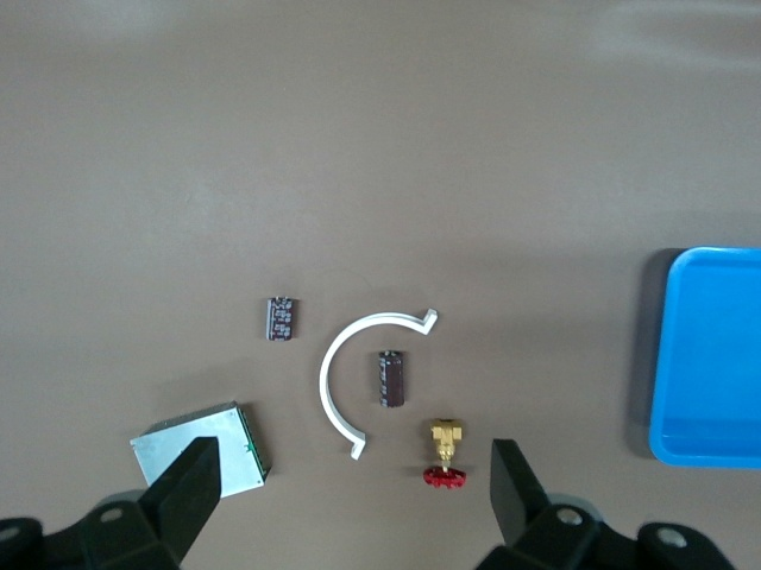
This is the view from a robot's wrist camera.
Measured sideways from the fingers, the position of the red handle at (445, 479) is 3 inches to the right.
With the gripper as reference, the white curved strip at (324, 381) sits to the left.
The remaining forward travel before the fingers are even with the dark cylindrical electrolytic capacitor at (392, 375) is 14 inches.
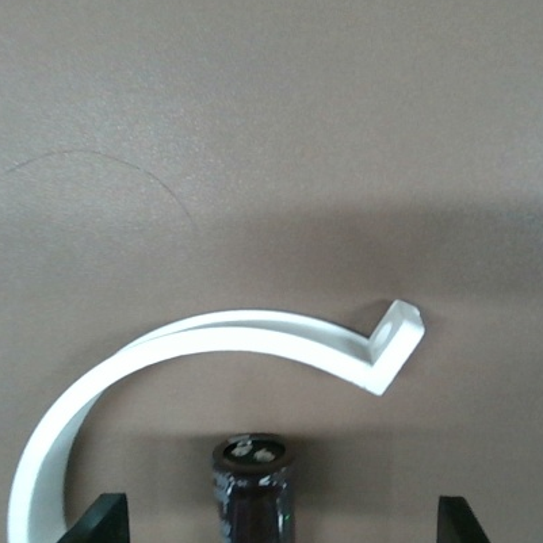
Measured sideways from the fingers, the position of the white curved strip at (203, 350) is 1 inch to the left.
